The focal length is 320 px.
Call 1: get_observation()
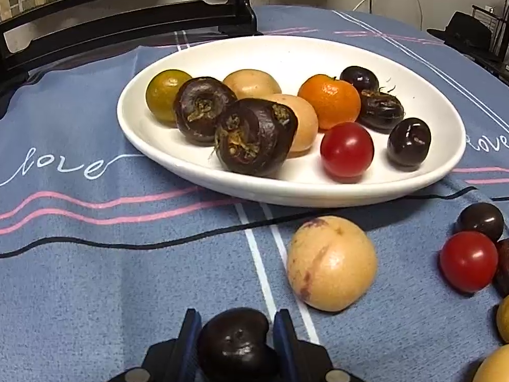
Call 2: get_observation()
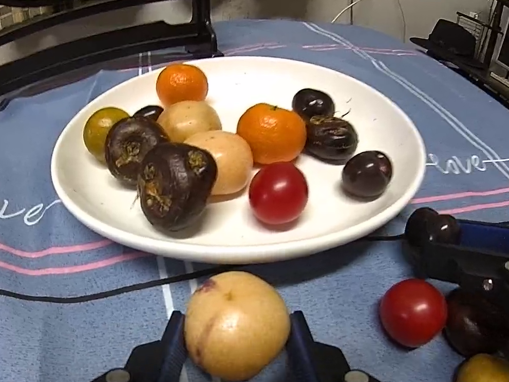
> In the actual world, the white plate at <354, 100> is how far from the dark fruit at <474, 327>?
Approx. 8.4 inches
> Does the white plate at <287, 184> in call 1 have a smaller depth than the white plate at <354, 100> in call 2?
Yes
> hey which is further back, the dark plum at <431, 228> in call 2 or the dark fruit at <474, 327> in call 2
The dark plum
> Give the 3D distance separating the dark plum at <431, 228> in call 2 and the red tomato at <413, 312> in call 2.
Approx. 1.9 inches
